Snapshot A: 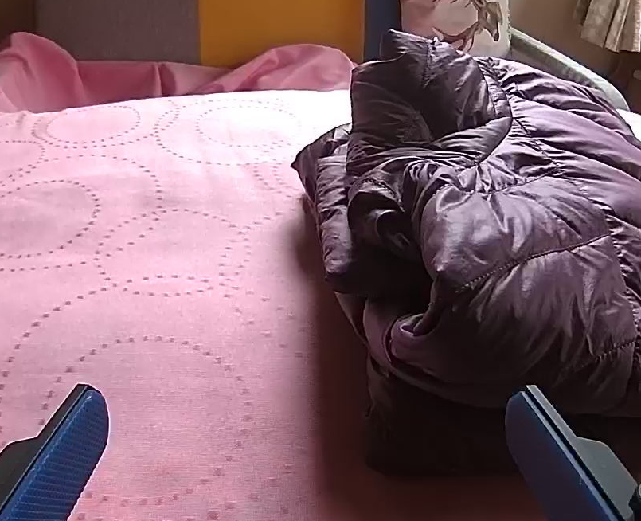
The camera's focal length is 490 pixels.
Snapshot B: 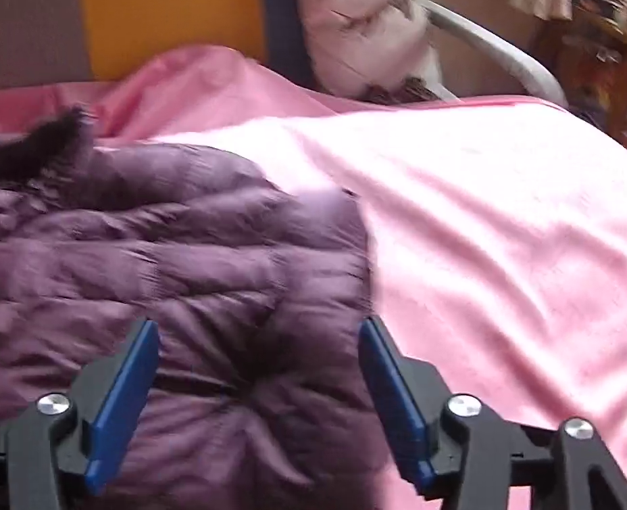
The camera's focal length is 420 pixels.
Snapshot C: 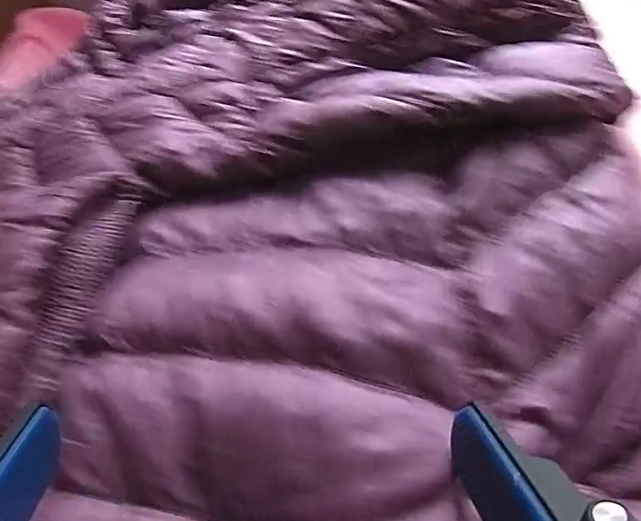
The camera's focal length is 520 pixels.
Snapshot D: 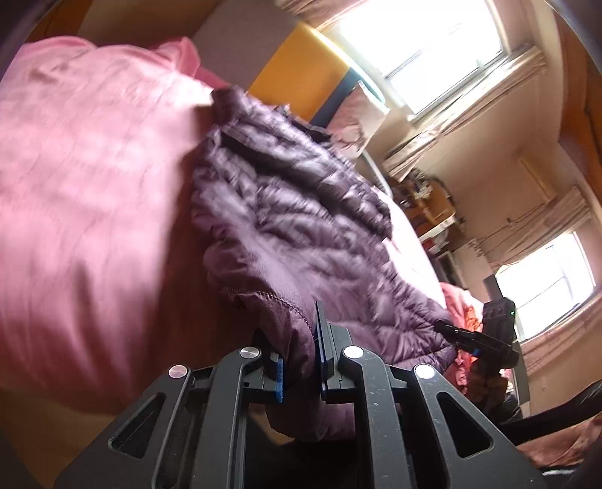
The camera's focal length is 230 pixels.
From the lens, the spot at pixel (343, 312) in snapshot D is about 22.9 cm away.
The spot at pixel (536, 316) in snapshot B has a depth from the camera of 22.8 cm.
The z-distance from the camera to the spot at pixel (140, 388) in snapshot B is 9.5 cm.
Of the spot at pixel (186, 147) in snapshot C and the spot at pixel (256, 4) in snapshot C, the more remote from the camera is the spot at pixel (256, 4) in snapshot C.
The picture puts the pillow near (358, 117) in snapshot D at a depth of 107.8 cm.
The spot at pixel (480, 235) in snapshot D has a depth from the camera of 257.8 cm.
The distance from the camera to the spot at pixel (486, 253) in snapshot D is 247.9 cm.
